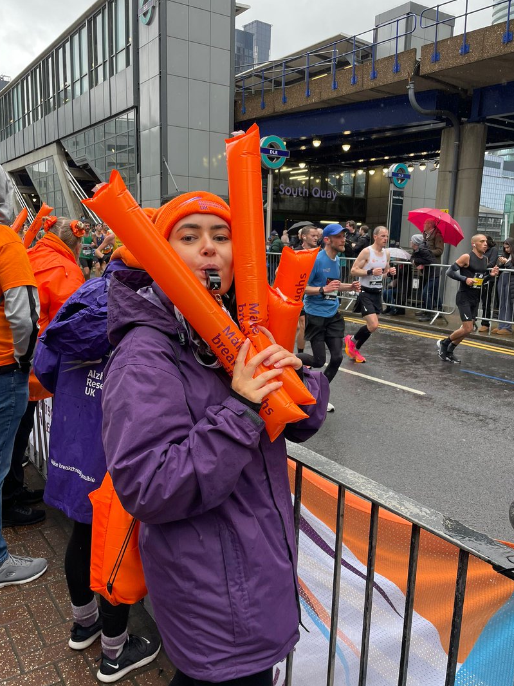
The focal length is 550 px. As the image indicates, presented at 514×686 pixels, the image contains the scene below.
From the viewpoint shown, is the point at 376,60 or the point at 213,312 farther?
the point at 376,60

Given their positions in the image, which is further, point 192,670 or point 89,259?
point 89,259

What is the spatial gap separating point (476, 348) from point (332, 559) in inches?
357

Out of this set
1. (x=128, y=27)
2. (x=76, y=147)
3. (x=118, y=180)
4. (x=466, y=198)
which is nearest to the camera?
(x=118, y=180)

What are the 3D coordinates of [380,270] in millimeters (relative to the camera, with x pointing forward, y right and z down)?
(8914, 1985, -1155)

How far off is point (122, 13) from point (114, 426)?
88.7 ft

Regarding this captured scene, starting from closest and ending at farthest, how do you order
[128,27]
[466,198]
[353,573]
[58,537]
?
[353,573] → [58,537] → [466,198] → [128,27]

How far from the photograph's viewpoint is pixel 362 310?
29.4 ft

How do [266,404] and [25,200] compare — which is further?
[25,200]

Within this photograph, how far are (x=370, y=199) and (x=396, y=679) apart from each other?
3612cm

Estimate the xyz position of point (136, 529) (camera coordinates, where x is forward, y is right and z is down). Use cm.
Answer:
(181, -40, 61)

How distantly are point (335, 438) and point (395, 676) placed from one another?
378 cm

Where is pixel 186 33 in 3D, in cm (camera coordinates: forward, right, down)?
(2177, -275, -1198)

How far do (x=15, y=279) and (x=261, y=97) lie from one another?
854 inches

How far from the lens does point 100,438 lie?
241cm

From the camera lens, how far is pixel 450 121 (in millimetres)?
16987

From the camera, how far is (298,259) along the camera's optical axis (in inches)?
60.3

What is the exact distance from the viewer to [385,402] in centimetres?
702

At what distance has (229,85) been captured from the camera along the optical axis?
75.5 ft

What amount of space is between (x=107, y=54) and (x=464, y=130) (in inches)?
658

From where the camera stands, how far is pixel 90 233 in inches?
823

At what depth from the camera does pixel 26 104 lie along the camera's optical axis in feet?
117

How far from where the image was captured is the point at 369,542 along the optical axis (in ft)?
5.37
